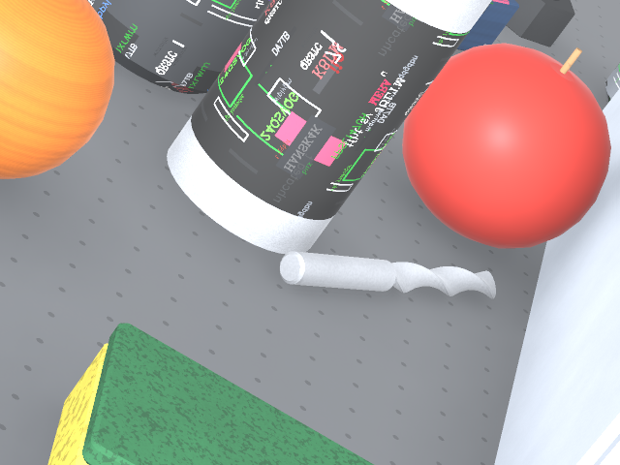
distance from camera to pixel (381, 75): 68.8 cm
pixel (542, 423) z distance from camera: 66.3 cm
pixel (78, 116) vs pixel (542, 106) nearer: pixel (78, 116)
direct distance pixel (542, 106)–pixel (542, 423): 15.7 cm
camera-to-pixel (418, 76) distance: 69.5 cm
pixel (508, 385) camera distance: 74.2 cm
